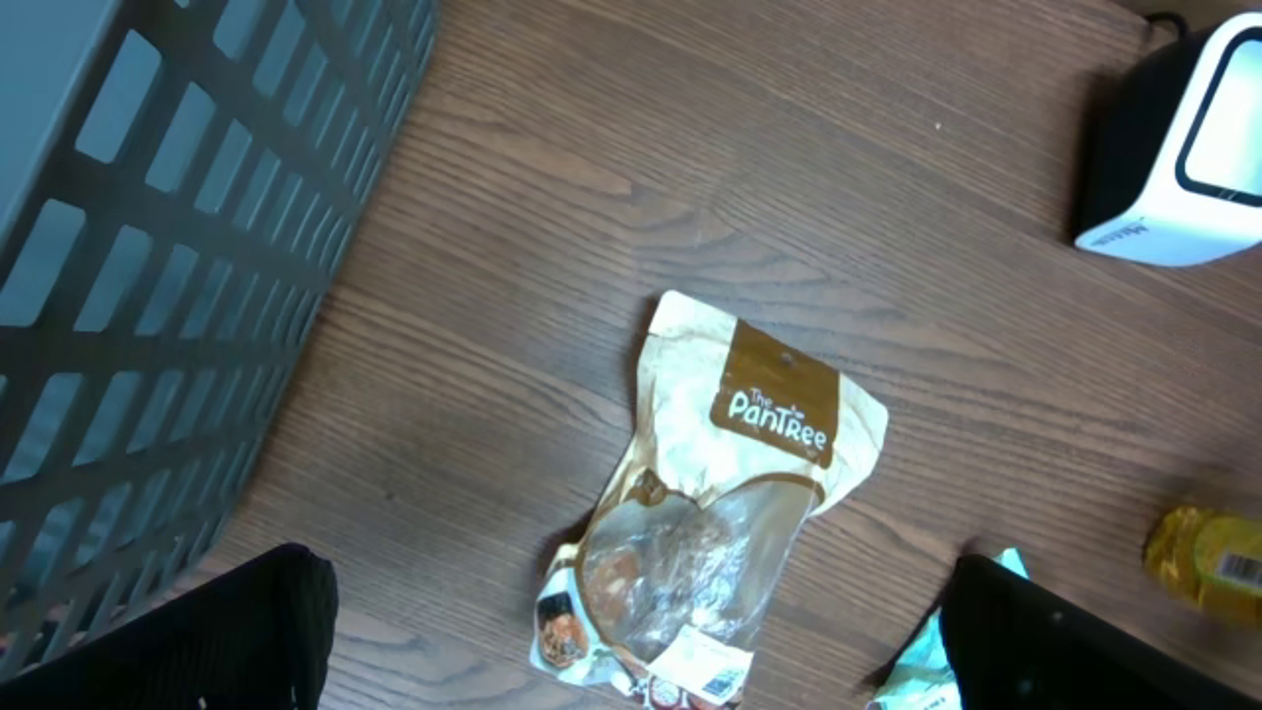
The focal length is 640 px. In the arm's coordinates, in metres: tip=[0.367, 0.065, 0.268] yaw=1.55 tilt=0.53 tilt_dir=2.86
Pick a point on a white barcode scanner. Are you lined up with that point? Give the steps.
White barcode scanner: at (1172, 186)
Going straight down, the gripper lands at: (558, 440)
Gap right in the image ~ 0.334 m
Gap up in the image ~ 0.145 m
Image right, in the arm's axes = (cos(yaw), sin(yaw)) = (cos(1.55), sin(1.55)) = (0.021, 1.000)
Image up, in the arm's axes = (-sin(yaw), cos(yaw)) = (-1.000, 0.021)
Move = gap right * image right + gap up * image up = 0.334 * (0.021, 1.000) + 0.145 * (-1.000, 0.021) = (-0.138, 0.337) m
Target = tip + move = (0.367, 0.065) + (-0.138, 0.337) = (0.229, 0.402) m
Length of the move = sqrt((-0.138)**2 + 0.337**2) = 0.364 m
Lined up (within 0.02 m)? 0.364 >= 0.02, so no
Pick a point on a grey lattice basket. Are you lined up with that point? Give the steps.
Grey lattice basket: at (200, 127)
Going straight down, the gripper lands at: (558, 440)
Gap right in the image ~ -0.100 m
Gap up in the image ~ 0.096 m
Image right, in the arm's axes = (cos(yaw), sin(yaw)) = (cos(1.55), sin(1.55)) = (0.021, 1.000)
Image up, in the arm's axes = (-sin(yaw), cos(yaw)) = (-1.000, 0.021)
Move = gap right * image right + gap up * image up = -0.100 * (0.021, 1.000) + 0.096 * (-1.000, 0.021) = (-0.098, -0.098) m
Target = tip + move = (0.367, 0.065) + (-0.098, -0.098) = (0.269, -0.033) m
Length of the move = sqrt((-0.098)**2 + (-0.098)**2) = 0.139 m
Lined up (within 0.02 m)? 0.139 >= 0.02, so no
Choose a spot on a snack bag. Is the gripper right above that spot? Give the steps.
Snack bag: at (760, 430)
Going straight down, the gripper lands at: (558, 440)
Gap right in the image ~ 0.102 m
Gap up in the image ~ 0.009 m
Image right, in the arm's axes = (cos(yaw), sin(yaw)) = (cos(1.55), sin(1.55)) = (0.021, 1.000)
Image up, in the arm's axes = (-sin(yaw), cos(yaw)) = (-1.000, 0.021)
Move = gap right * image right + gap up * image up = 0.102 * (0.021, 1.000) + 0.009 * (-1.000, 0.021) = (-0.007, 0.102) m
Target = tip + move = (0.367, 0.065) + (-0.007, 0.102) = (0.360, 0.167) m
Length of the move = sqrt((-0.007)**2 + 0.102**2) = 0.102 m
Lined up (within 0.02 m)? 0.102 >= 0.02, so no
